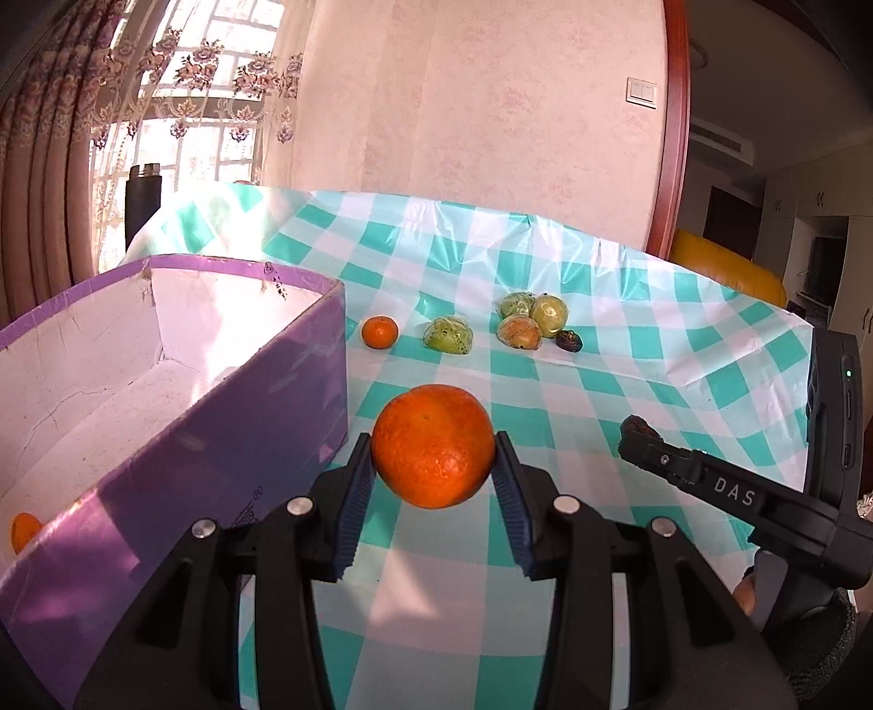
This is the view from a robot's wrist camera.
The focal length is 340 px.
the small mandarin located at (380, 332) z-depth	36 cm
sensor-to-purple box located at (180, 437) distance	8 cm
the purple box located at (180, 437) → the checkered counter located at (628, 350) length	52 cm
